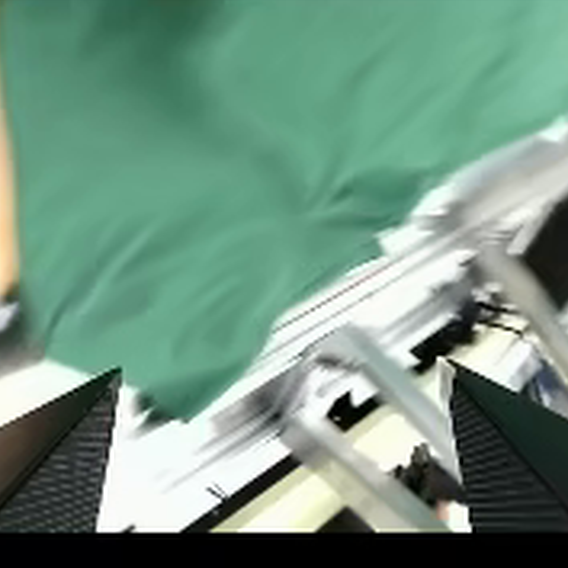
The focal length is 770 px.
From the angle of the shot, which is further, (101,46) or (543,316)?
(543,316)

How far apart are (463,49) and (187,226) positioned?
7.82 inches

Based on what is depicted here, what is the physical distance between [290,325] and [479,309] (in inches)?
14.54

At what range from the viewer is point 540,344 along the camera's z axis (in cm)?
59.3

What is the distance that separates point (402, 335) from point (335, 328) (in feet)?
0.590

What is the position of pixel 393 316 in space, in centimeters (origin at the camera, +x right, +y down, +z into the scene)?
(9.5, 2.8, 67.4)

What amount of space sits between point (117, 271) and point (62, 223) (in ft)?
0.187

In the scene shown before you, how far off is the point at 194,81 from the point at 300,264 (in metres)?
0.184

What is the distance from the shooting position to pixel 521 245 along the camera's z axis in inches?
29.67

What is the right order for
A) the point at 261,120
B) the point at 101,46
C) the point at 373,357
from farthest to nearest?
the point at 373,357, the point at 261,120, the point at 101,46

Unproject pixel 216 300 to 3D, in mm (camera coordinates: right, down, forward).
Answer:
(-40, 9, 454)

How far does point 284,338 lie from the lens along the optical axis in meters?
0.531

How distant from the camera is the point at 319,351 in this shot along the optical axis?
57.0 centimetres

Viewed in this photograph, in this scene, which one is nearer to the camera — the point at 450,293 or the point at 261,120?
the point at 261,120

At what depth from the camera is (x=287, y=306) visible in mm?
492

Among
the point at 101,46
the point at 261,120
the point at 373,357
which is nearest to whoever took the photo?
the point at 101,46

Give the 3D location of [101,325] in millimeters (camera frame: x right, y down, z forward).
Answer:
(-94, 21, 395)

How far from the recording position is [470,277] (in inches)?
29.97

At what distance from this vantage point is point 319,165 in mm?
432

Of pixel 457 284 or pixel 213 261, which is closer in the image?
pixel 213 261

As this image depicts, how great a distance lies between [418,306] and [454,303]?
0.072 m

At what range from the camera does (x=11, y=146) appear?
0.269 m

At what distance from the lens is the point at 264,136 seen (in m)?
0.373
